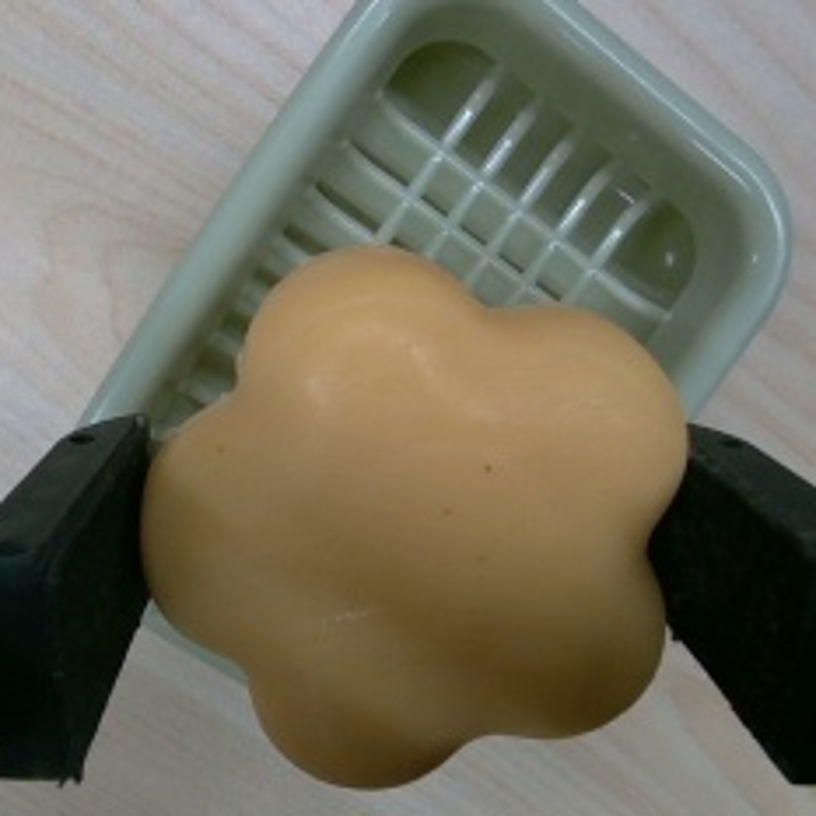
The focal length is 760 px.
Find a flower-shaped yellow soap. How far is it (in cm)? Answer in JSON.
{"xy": [408, 499], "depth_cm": 6.9}
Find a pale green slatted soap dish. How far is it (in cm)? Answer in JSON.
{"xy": [481, 141], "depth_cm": 13.9}
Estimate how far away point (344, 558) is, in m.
0.07
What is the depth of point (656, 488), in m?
0.07
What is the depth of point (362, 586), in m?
0.07
